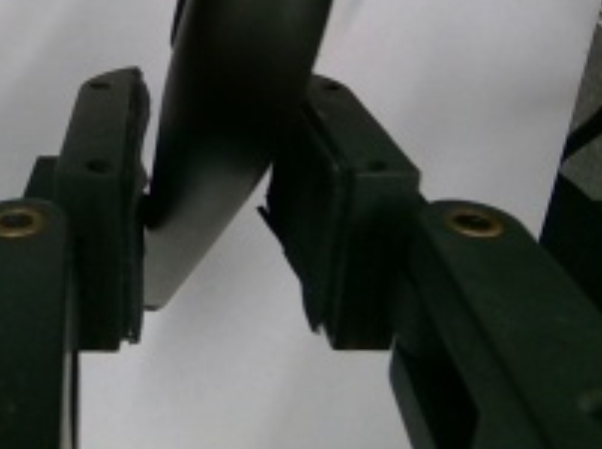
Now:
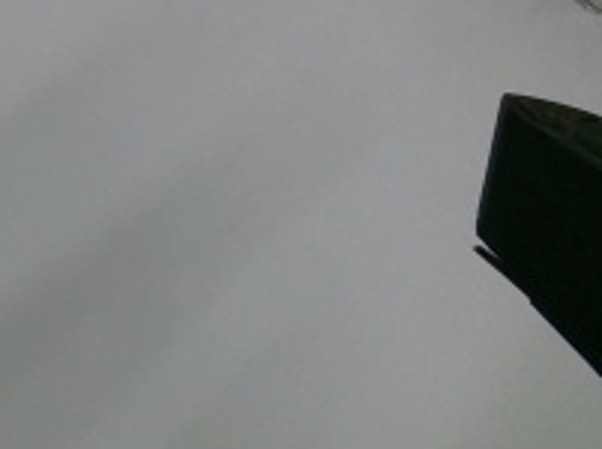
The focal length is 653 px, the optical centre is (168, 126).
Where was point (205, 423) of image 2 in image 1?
out of view
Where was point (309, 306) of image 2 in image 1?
hidden
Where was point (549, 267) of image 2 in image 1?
on the gripper
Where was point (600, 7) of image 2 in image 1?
out of view
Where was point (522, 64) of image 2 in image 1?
hidden
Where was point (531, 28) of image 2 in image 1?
out of view
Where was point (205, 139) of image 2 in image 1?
out of view
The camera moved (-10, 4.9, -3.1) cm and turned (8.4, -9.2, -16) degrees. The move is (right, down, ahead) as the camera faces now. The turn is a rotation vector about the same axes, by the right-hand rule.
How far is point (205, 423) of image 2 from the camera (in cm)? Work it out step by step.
Same point in image 1: out of view, so can't triangulate
Estimated depth ≈ 21.9 cm
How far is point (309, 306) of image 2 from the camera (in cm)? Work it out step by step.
Same point in image 1: hidden, so can't triangulate
Estimated depth ≈ 24.3 cm
